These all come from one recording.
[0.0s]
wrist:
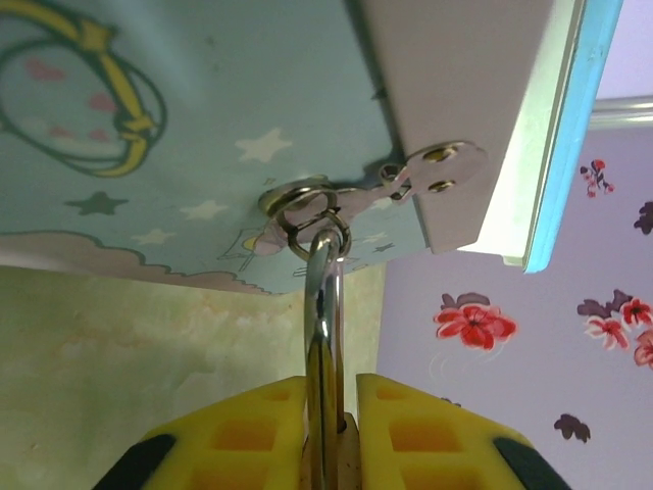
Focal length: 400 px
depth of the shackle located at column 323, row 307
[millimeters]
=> approx. 66 mm
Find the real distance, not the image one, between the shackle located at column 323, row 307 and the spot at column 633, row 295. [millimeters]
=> approx. 677 mm
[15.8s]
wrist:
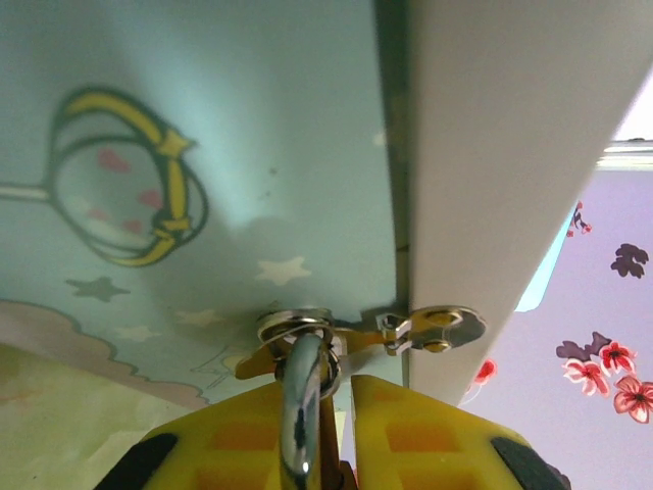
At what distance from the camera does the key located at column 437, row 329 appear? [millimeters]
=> approx. 79 mm
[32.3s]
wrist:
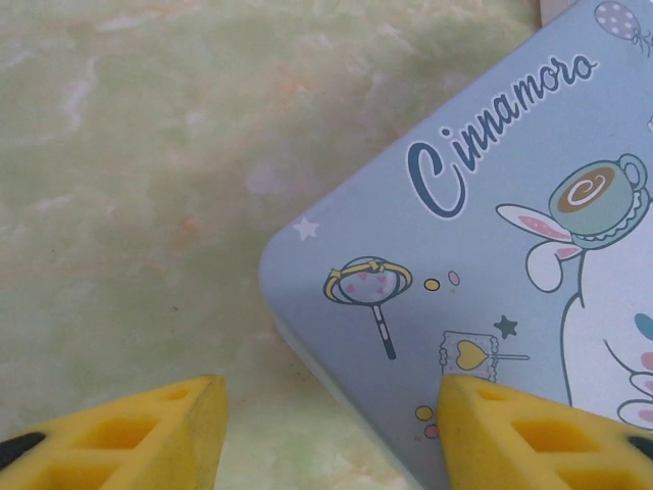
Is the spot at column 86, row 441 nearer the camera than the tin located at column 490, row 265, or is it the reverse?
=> the spot at column 86, row 441
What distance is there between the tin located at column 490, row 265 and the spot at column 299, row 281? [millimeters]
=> approx. 52 mm
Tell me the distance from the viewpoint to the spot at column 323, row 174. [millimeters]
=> approx. 192 mm
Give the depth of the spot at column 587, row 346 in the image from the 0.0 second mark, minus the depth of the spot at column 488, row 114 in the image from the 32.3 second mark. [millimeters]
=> 445 mm
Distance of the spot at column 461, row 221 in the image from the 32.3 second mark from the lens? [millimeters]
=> approx. 111 mm
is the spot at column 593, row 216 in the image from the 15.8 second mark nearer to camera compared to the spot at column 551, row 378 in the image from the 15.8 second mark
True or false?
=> false
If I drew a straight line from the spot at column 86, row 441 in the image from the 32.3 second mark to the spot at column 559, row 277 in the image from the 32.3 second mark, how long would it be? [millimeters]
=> approx. 116 mm
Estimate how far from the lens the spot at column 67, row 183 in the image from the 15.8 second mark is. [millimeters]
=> approx. 49 mm
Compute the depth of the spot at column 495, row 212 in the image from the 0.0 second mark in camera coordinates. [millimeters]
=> approx. 337 mm
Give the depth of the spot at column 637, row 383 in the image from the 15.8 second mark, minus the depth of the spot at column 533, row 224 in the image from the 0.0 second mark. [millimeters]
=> 208 mm
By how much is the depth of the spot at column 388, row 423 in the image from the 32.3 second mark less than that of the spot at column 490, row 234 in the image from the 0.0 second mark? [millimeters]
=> 263 mm
